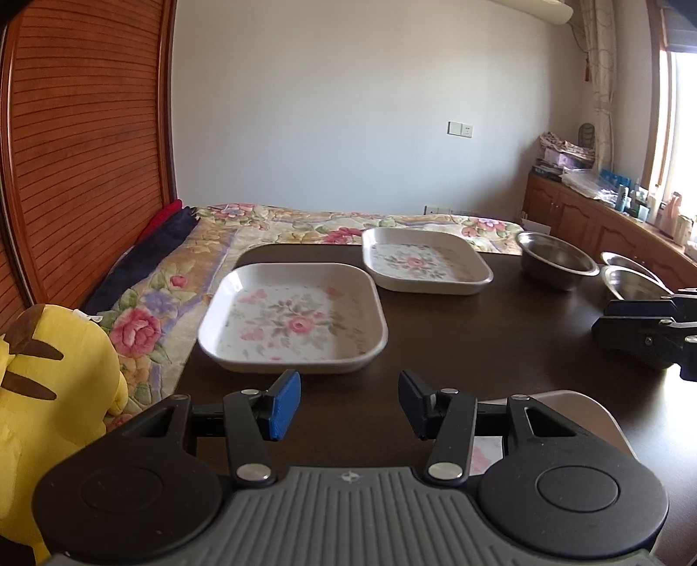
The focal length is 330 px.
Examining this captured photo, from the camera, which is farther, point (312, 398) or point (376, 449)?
point (312, 398)

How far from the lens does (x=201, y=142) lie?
169.6 cm

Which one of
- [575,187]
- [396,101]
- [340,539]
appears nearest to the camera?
[340,539]

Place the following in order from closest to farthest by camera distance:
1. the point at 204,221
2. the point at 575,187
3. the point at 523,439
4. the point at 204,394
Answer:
1. the point at 523,439
2. the point at 204,394
3. the point at 204,221
4. the point at 575,187

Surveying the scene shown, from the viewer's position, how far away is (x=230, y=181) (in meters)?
1.86

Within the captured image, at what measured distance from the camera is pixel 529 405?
0.270 ft

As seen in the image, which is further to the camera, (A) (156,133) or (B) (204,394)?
(A) (156,133)

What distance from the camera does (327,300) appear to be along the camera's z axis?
31.4 cm

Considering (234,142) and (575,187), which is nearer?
(575,187)

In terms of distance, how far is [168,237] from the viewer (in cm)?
86.3

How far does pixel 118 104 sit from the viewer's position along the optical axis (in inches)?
23.03

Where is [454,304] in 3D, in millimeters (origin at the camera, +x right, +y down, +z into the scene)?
(101, -1, 322)

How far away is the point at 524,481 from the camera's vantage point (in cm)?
5.5

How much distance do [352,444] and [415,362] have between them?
0.291 feet

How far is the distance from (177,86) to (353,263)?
2.02m

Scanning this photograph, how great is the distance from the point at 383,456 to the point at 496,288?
254 mm

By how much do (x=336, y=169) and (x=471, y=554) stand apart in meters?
2.04

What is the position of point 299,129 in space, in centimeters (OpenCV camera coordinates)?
(-32.8, -104.3, 172.6)

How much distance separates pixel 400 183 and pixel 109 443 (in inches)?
82.14

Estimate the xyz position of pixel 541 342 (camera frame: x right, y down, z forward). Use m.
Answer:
(0.180, 0.036, 0.276)

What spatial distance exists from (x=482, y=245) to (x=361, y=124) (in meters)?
1.11

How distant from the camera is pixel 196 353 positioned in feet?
0.79

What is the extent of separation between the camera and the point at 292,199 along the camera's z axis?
1.96 m
